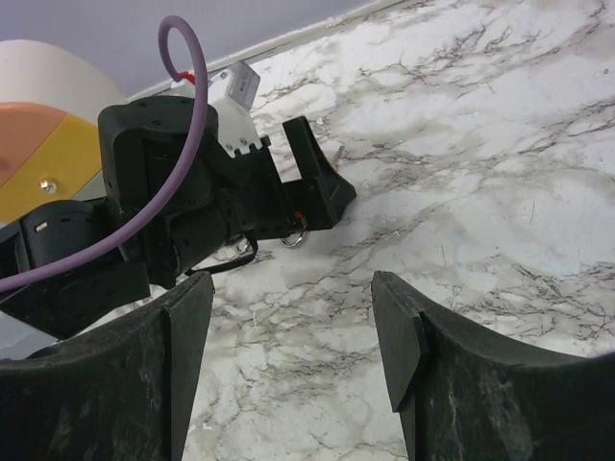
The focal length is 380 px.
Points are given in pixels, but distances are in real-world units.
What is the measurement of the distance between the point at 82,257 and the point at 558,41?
44.6 centimetres

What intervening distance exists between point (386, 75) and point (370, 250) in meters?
0.221

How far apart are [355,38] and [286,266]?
12.59 inches

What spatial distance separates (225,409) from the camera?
427 mm

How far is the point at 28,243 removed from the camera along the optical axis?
0.229 m

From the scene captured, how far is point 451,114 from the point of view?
39.8 cm

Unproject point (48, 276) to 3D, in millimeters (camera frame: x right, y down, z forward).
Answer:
(-142, 24, 204)

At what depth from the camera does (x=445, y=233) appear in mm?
361

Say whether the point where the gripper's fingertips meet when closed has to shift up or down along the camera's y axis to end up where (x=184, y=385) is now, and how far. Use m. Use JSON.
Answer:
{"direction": "down", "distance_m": 0.028}

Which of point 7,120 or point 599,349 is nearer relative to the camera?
point 599,349

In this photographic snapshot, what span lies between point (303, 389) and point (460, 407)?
0.345 metres

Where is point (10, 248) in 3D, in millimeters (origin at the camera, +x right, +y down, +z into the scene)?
(-186, 10, 233)

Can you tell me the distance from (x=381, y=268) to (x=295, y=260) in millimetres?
106

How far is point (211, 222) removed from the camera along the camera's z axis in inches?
11.17

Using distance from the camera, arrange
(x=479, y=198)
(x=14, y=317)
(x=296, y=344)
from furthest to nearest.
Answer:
(x=296, y=344)
(x=479, y=198)
(x=14, y=317)

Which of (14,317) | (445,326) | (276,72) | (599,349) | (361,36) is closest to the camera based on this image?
(445,326)

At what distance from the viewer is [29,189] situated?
0.538m

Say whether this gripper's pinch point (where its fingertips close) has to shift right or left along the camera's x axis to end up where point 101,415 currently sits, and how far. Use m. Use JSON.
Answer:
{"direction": "left", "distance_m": 0.030}

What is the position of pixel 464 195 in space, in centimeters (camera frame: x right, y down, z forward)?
(15.0, -3.6, 36.3)

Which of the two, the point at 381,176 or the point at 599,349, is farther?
the point at 381,176

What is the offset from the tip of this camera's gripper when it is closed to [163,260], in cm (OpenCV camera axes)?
(-9.3, 0.1, 11.0)

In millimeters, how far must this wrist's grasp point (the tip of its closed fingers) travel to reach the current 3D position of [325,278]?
267

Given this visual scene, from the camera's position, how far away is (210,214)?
0.283m

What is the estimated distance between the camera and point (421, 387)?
3.57 inches

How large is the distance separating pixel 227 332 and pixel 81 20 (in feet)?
1.907

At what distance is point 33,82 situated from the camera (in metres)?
0.488
